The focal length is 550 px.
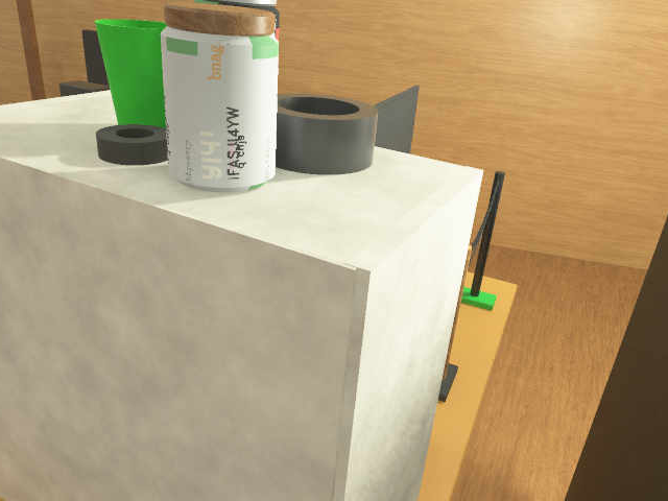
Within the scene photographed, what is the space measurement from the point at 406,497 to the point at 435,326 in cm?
24.7

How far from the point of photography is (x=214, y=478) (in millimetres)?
474

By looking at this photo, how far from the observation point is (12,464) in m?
0.664

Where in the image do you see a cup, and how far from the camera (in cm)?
(134, 69), 50.2 cm

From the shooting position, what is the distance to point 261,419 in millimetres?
416

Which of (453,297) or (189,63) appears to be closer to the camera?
(189,63)

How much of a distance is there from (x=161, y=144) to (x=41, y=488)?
447 mm

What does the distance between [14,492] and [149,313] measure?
430 mm

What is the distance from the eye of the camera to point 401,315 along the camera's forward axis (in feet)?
1.348

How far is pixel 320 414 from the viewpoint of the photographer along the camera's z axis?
38.4cm

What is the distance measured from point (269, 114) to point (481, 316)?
0.886 metres

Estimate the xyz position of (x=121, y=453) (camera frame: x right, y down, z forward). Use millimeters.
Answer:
(-201, 192, 534)

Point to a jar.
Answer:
(219, 95)

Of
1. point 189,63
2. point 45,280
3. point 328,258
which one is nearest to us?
point 328,258

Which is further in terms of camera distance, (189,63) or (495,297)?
(495,297)

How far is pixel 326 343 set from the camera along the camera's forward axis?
0.358m

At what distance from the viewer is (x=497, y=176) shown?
3.632 feet

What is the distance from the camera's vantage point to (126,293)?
44.0 centimetres

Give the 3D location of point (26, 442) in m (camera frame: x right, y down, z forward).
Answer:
(-0.336, 0.210, 0.623)
